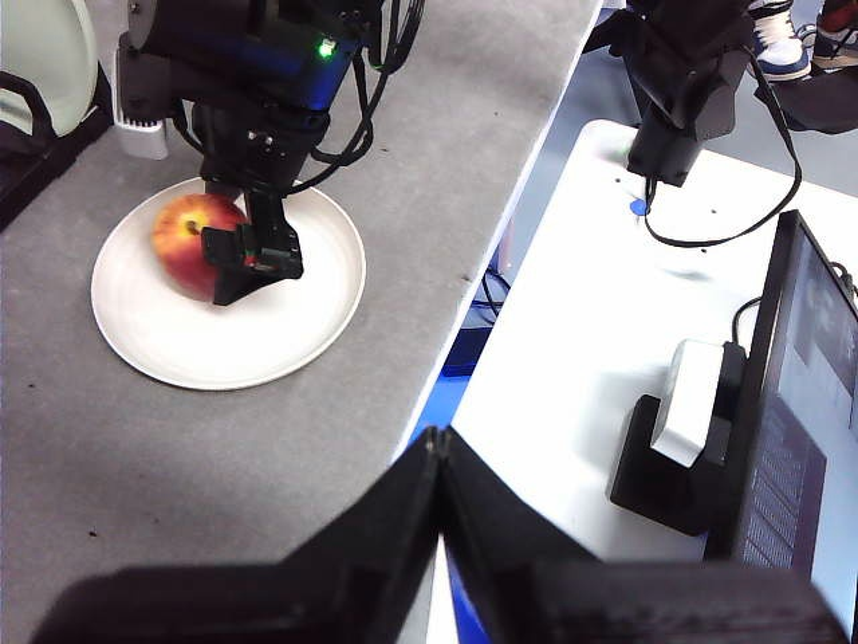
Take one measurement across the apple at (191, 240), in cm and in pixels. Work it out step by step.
Real size: about 6.9 cm
Endpoints: (174, 280), (212, 194)
Apparent size = sqrt((212 - 174)^2 + (280 - 194)^2) = 94 px
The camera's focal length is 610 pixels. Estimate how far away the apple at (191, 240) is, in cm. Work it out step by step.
Depth = focal length * real size / apparent size = 610 * 6.9 / 94 = 44.8 cm
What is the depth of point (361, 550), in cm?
8.2
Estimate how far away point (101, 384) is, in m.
0.440
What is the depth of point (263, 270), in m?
0.418
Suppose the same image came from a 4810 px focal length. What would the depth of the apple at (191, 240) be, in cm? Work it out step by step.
Depth = focal length * real size / apparent size = 4810 * 6.9 / 94 = 353.1 cm
